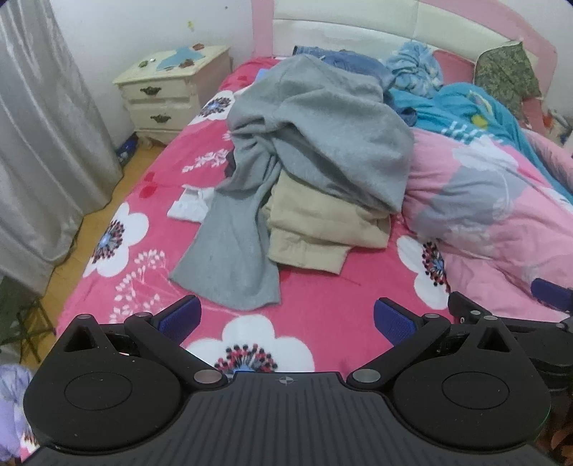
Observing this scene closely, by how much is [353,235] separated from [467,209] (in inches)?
9.30

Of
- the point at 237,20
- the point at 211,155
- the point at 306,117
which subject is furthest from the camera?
the point at 237,20

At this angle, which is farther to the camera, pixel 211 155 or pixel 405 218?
pixel 211 155

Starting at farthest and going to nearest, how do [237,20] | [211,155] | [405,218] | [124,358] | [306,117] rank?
[237,20]
[211,155]
[405,218]
[306,117]
[124,358]

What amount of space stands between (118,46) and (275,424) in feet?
5.890

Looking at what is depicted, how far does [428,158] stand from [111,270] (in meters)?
0.766

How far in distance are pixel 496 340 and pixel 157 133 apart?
167.6 cm

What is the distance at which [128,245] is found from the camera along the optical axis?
0.581m

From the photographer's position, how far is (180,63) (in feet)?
3.325

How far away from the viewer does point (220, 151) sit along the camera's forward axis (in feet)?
2.430

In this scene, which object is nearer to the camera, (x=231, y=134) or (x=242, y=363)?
(x=242, y=363)

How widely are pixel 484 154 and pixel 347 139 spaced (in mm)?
309

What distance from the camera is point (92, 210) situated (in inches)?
49.74

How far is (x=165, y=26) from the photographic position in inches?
42.64

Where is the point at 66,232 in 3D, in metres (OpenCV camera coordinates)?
(-1.259, -0.023, 1.129)

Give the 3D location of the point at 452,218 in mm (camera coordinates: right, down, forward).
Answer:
(322, -36, 455)

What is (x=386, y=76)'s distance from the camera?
562mm

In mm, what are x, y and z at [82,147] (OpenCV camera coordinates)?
(-1104, -481, 1058)

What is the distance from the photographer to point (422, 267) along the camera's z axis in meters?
0.551

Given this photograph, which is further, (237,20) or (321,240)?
(237,20)

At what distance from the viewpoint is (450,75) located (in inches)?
31.03

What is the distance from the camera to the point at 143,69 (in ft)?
3.539

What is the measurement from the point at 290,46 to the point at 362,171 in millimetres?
983
